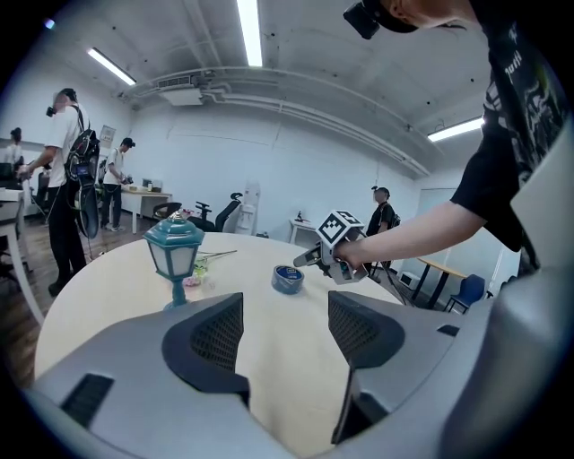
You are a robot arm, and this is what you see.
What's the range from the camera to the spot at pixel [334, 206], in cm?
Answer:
roughly 289 cm
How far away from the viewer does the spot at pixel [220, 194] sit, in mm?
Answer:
roughly 2663 mm
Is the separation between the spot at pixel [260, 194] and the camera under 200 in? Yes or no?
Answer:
yes
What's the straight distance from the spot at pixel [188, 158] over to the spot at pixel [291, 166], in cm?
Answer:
roughly 233 cm
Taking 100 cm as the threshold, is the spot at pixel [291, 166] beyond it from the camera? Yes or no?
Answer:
yes
